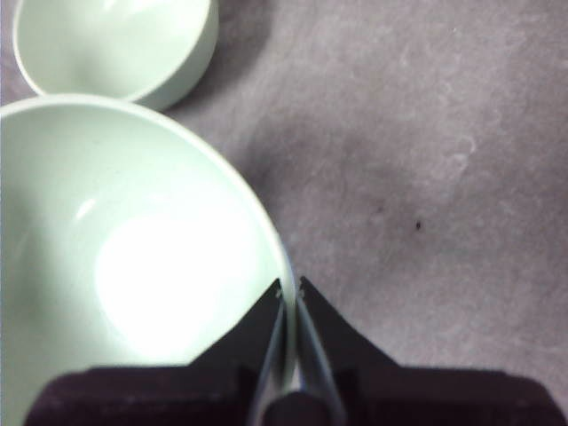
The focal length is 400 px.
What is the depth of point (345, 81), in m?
0.266
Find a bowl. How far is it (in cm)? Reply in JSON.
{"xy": [143, 52], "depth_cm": 30.3}
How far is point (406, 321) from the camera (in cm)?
23.2
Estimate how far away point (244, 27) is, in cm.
29.1
